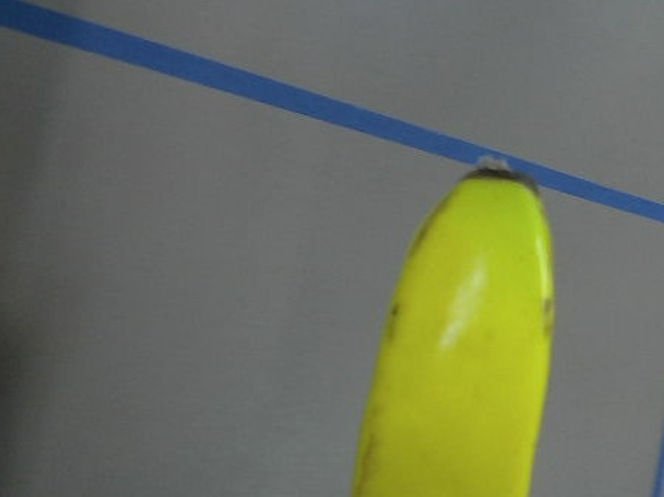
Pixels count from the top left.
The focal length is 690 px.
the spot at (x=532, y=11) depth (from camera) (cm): 33.3
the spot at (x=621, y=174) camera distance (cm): 37.7
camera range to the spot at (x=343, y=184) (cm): 29.5
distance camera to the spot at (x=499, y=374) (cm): 12.5
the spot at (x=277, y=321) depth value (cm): 28.7
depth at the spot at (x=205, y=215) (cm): 26.8
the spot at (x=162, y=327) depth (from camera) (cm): 26.5
